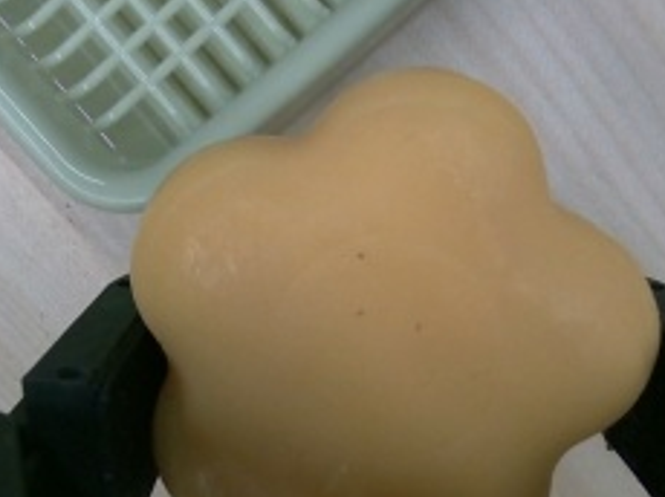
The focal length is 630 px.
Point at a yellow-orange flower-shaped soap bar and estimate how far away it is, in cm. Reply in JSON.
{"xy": [400, 319], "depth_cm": 6.8}
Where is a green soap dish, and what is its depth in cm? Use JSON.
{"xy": [140, 39], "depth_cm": 14.4}
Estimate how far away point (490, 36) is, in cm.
15.8
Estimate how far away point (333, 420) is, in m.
0.072
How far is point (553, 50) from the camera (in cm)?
15.9
